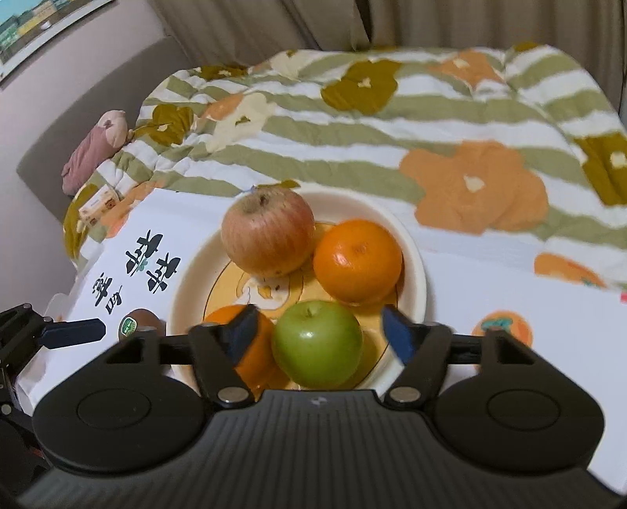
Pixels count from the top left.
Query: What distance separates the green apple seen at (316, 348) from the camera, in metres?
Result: Roughly 0.135 metres
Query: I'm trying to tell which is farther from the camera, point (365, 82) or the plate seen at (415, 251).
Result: Point (365, 82)
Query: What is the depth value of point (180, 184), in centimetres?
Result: Roughly 80.4 centimetres
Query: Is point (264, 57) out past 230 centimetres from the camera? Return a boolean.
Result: False
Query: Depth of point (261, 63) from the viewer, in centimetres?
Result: Roughly 123.1 centimetres
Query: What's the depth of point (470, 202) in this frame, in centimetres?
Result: Roughly 43.4 centimetres
